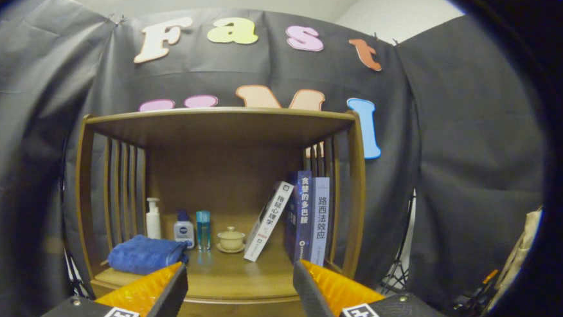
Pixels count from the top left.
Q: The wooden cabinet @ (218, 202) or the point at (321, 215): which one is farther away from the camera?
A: The wooden cabinet @ (218, 202)
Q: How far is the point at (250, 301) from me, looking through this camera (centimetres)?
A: 28.6 cm
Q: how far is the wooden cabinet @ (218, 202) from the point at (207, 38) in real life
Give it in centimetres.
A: 83.0 cm
